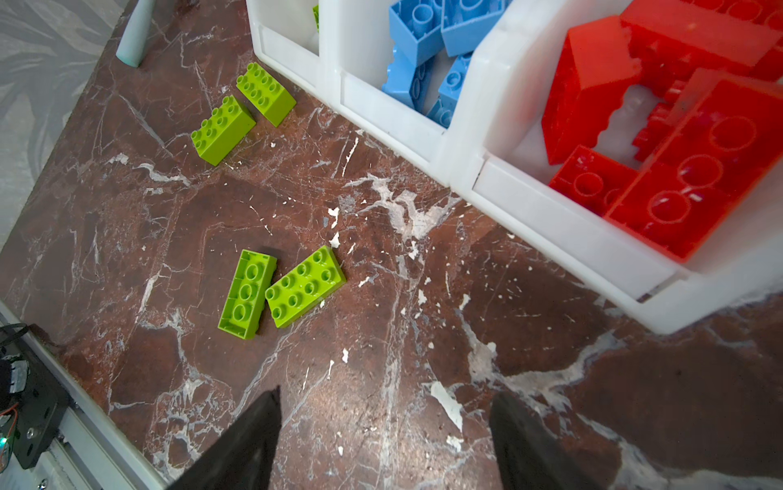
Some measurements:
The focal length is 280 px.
Which lateral side of the fingertips, as seen in the photo, is the blue brick at pixel (414, 16) on?
Right
Within the camera frame, is the green brick at pixel (300, 290) situated up or down from the blue brick at pixel (414, 16)?
Down
Can you tell if your hand is to the right of the green brick at pixel (300, 290)?
Yes
Tell me if the fingertips are on the left or right side of the lime green lego at pixel (265, 92) as seen in the image.
Right
in the photo, does the green brick at pixel (300, 290) have to go down or up to get to the lime green lego at pixel (265, 92)?
Up
